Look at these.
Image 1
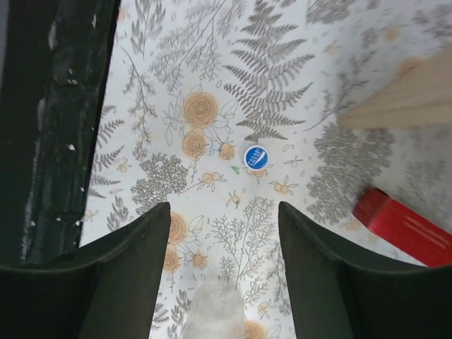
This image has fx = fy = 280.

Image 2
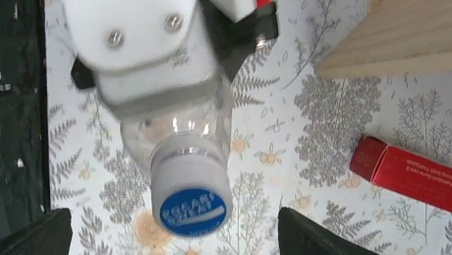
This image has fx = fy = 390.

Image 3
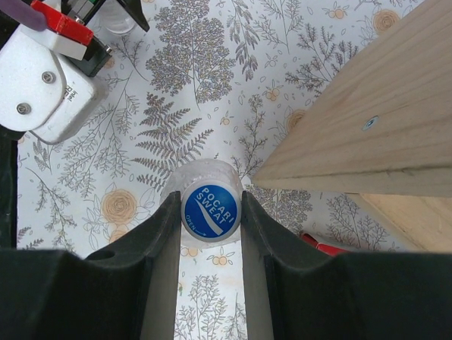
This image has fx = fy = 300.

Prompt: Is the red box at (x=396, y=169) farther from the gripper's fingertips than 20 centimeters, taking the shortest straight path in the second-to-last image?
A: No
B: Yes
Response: B

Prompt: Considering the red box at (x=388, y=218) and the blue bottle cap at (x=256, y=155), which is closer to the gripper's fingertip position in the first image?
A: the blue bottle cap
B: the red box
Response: A

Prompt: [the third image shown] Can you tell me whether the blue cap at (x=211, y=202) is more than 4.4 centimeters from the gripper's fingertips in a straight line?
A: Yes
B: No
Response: B

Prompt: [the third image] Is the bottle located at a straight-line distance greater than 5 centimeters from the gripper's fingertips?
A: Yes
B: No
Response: B

